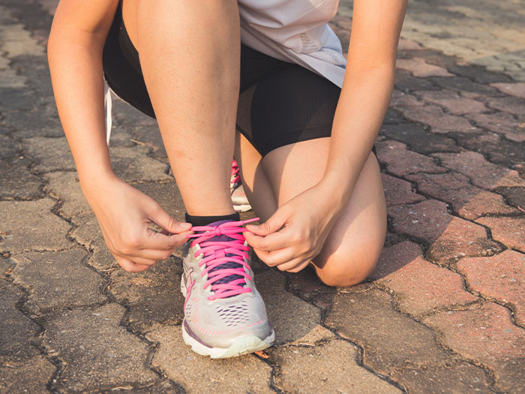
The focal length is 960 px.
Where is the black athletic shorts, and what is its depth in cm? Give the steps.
Location: (261, 93)
Opposite edges: (103, 59), (333, 115)
Apparent span = √((333 − 103)² + (115 − 59)²) = 237 px
True span ≈ 34.5 cm
Depth = focal length × true span / apparent span = 960 × 34.5 / 237 = 139.7 cm
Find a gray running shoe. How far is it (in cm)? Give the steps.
Location: (221, 295)
Opposite edges: (211, 224), (232, 356)
Apparent span = √((232 − 211)² + (356 − 224)²) = 134 px
True span ≈ 16.4 cm
Depth = focal length × true span / apparent span = 960 × 16.4 / 134 = 117.5 cm
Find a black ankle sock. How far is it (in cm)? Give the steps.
Location: (210, 219)
Opposite edges: (186, 221), (240, 217)
Apparent span = √((240 − 186)² + (221 − 217)²) = 54 px
True span ≈ 6.8 cm
Depth = focal length × true span / apparent span = 960 × 6.8 / 54 = 120.9 cm
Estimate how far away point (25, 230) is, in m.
1.472
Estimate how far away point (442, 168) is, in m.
1.745
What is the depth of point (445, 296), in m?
1.305
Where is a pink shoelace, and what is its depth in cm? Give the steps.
Location: (223, 257)
Opposite edges: (219, 224), (228, 296)
Apparent span = √((228 − 219)² + (296 − 224)²) = 73 px
True span ≈ 9.1 cm
Depth = focal length × true span / apparent span = 960 × 9.1 / 73 = 119.7 cm
